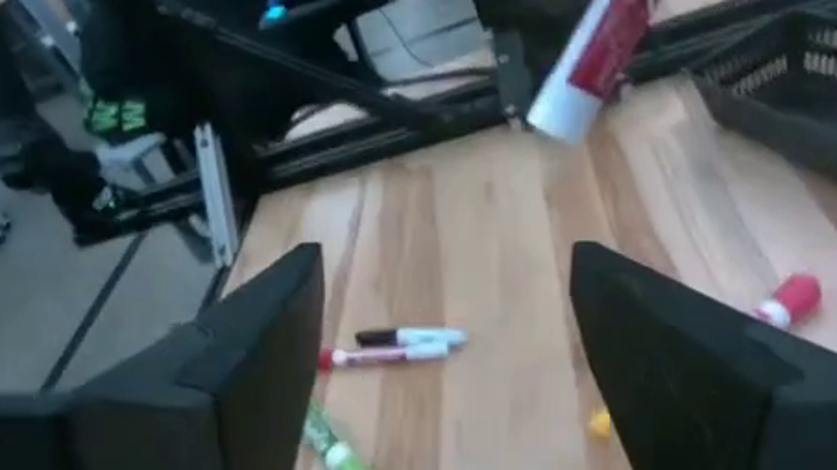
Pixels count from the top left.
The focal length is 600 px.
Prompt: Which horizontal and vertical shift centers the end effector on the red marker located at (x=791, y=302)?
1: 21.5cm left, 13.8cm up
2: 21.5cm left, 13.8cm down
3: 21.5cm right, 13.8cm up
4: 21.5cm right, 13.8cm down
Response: 4: 21.5cm right, 13.8cm down

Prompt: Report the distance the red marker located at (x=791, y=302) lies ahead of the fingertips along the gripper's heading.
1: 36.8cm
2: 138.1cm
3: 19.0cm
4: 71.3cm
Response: 3: 19.0cm

